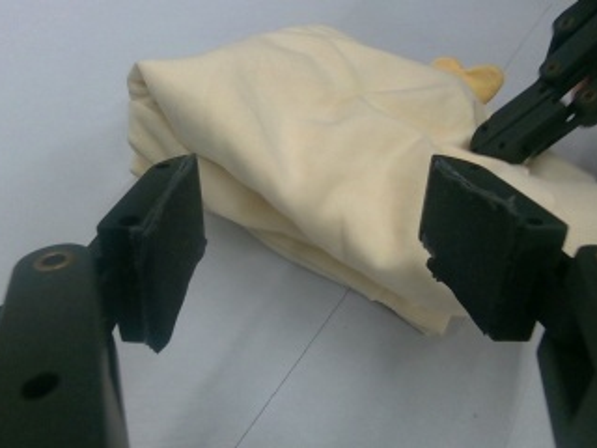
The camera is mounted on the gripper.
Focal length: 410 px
**Depth estimate for pixel [256, 120], please. Answer in centimetres.**
Roughly 16.5 cm from the viewpoint.

**Estimate the distance from the camera to the folded layers located at [310, 131]. Answer in centimetres.**
I'd estimate 16.7 cm.

**For the log: distance between the folded layers located at [310, 131] and pixel [230, 267], in centimetres?**
7.5 cm or so.

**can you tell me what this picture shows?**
a robot's black gripper fingers are in front of a folded cream-coloured cloth on a pale surface, with another black gripper reaching in from the right.

**Give the depth of pixel [17, 182] relative to the camera. Answer in centimetres.**
Looks like 19.4 cm.

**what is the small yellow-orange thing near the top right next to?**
it's right next to the far edge of the cream cloth.

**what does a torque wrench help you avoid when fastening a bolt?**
over- or under-tightening it

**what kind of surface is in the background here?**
a flat, pale grey-white surface with a thin seam

